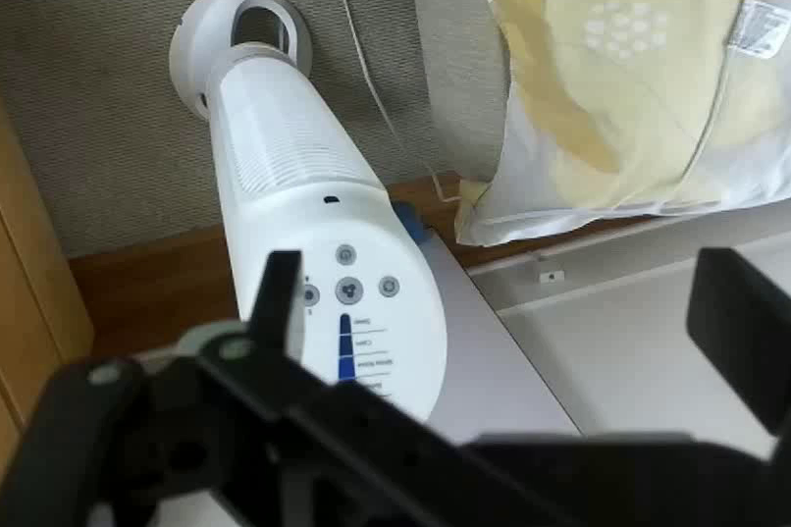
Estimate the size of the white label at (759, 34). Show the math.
Physical span: about 5.2 cm
Edges: (753, 56), (770, 4)
Apparent span = sqrt((770 - 753)^2 + (56 - 4)^2) = 55 px
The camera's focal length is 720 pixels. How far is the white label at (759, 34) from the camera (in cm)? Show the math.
Distance from the camera = focal length * physical span / apparent span = 720 * 5.2 / 55 = 68.1 cm
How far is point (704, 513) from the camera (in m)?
0.08
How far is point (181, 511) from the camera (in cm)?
111.9
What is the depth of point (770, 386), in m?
0.13
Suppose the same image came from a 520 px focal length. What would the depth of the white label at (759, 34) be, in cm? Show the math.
Distance from the camera = focal length * physical span / apparent span = 520 * 5.2 / 55 = 49.2 cm
